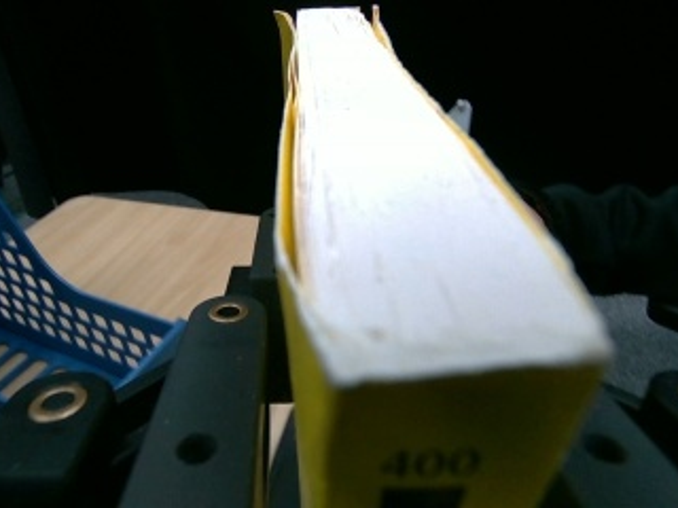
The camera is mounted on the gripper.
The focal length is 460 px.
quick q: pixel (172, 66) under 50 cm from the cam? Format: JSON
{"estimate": false}
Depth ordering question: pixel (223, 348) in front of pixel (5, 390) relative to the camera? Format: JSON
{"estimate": true}
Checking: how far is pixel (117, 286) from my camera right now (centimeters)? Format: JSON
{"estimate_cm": 44.7}
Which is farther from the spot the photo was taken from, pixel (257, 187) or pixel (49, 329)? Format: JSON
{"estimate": "pixel (257, 187)"}
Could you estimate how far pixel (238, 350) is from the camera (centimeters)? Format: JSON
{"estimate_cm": 6.9}
